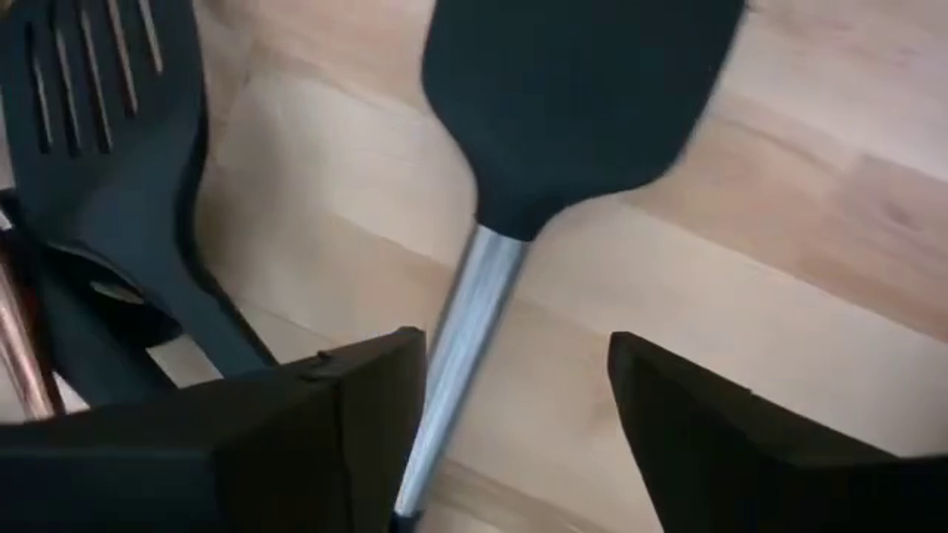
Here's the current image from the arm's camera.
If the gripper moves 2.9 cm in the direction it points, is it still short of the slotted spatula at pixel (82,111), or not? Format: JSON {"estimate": true}
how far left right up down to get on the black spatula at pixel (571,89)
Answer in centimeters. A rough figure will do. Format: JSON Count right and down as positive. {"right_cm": 1, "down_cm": -6}
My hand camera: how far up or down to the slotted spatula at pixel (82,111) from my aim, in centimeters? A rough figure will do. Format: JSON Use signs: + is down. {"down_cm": -5}
